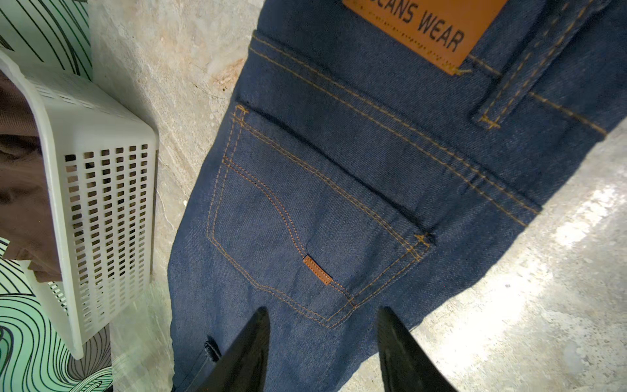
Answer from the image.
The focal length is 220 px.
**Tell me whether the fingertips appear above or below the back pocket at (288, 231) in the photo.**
below

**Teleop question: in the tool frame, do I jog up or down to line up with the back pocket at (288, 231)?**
down

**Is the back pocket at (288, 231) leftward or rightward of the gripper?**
left

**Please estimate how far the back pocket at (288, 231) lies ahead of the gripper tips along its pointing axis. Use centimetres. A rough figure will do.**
9

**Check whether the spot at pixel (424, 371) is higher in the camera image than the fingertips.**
no

